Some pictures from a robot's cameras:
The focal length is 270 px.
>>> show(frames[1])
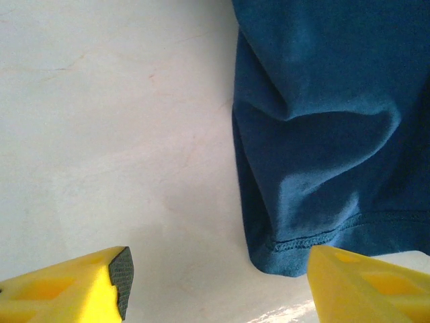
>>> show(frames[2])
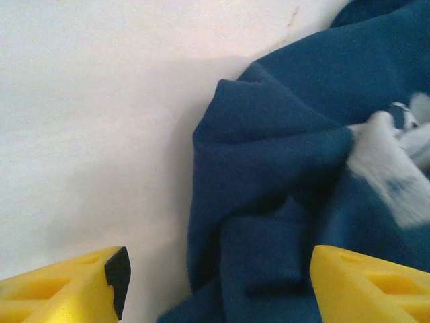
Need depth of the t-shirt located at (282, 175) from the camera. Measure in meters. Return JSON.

{"result_m": 0.128}

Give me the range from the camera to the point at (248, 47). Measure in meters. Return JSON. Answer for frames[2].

{"result_m": 0.169}

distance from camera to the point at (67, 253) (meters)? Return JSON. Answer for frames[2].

{"result_m": 0.123}

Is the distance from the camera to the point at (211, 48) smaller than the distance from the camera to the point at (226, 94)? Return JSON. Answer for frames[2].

{"result": false}

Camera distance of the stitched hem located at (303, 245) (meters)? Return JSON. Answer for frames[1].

{"result_m": 0.135}

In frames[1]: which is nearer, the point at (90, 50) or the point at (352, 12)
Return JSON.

{"result": "point at (352, 12)"}

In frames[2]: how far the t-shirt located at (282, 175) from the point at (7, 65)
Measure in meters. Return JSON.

{"result_m": 0.137}

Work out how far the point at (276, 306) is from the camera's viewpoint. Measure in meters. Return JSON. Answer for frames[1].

{"result_m": 0.140}

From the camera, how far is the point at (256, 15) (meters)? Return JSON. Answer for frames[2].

{"result_m": 0.173}

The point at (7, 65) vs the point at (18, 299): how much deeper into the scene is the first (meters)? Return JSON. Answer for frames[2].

{"result_m": 0.058}

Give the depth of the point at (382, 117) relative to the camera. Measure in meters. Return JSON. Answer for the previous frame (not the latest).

{"result_m": 0.123}

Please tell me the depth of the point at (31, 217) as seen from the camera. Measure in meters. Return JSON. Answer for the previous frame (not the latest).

{"result_m": 0.137}

